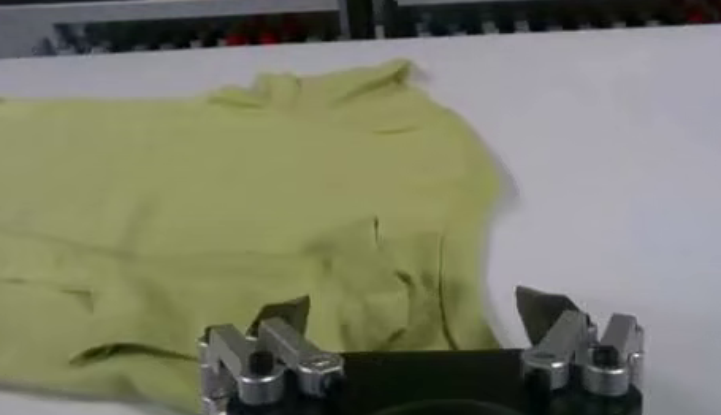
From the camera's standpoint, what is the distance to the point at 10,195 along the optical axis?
40.3cm

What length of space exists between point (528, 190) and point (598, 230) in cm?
5.5

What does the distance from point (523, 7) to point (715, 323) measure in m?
1.058

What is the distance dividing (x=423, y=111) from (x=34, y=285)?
0.966 ft

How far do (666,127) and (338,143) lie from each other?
25.4 centimetres

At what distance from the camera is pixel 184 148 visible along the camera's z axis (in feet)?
1.423

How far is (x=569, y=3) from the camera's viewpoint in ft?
3.683

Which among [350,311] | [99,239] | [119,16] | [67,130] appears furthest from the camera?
[119,16]

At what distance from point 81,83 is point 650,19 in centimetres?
110.6

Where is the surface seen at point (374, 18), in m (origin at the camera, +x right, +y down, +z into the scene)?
(0.027, -0.351, 0.963)

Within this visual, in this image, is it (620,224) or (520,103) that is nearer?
(620,224)

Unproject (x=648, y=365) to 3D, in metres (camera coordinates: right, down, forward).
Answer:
(0.132, 0.072, 0.232)

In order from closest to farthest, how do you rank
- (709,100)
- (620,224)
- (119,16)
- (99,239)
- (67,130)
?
1. (620,224)
2. (99,239)
3. (709,100)
4. (67,130)
5. (119,16)

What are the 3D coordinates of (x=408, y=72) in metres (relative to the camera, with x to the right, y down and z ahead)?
(0.046, -0.129, 0.495)

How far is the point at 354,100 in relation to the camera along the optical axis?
1.532 feet

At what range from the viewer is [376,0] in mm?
962

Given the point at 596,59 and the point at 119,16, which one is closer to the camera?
the point at 596,59

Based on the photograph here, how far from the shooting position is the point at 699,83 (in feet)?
1.414

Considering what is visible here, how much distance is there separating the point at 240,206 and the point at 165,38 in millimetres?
1154

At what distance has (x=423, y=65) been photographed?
1.679 feet

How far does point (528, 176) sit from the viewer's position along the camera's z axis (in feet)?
1.169

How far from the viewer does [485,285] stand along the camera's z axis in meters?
0.282

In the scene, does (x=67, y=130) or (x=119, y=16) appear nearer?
(x=67, y=130)
